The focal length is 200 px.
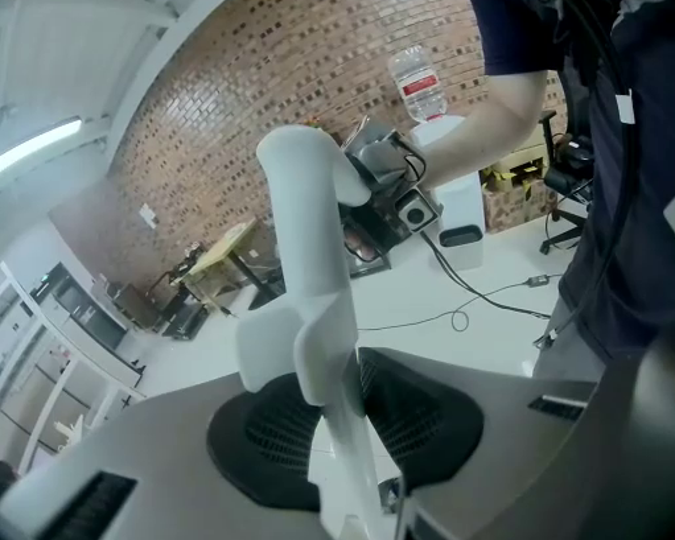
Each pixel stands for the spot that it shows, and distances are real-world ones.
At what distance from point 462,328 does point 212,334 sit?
2.511m

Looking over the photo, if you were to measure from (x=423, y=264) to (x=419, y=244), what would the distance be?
0.786 feet

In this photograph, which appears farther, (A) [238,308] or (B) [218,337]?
(A) [238,308]

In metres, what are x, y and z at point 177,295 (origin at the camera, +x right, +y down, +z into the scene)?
(-2.123, 0.382, 2.267)

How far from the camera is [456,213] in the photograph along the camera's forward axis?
1208 millimetres

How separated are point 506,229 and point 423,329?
967 mm

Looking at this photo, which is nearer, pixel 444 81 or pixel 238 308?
pixel 444 81

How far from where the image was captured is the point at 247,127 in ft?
4.214

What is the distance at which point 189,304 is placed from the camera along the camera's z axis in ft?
8.672

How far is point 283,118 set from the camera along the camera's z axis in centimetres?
122.7

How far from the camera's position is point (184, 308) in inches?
103.43

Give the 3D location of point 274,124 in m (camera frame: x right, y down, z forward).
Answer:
(-0.495, -1.108, 1.263)

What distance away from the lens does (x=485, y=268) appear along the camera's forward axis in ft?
3.587

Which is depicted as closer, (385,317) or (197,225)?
(385,317)

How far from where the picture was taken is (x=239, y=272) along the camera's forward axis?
251.2cm

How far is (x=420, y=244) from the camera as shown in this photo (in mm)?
1567

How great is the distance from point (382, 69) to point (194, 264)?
249.2cm
